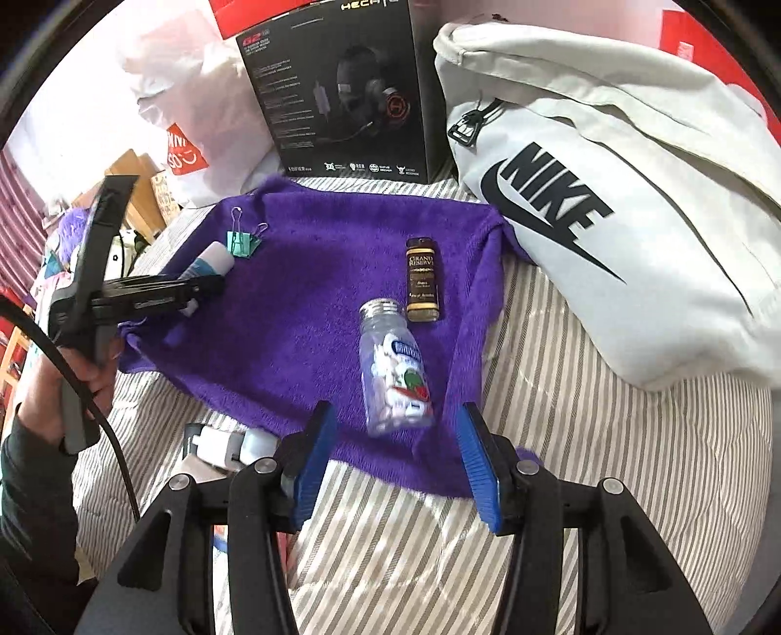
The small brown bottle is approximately 1 inch in width.
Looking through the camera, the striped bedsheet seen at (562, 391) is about 7 inches away.
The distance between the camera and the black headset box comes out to 9 inches.
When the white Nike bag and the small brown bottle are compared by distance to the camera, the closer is the white Nike bag.
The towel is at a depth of 10 inches.
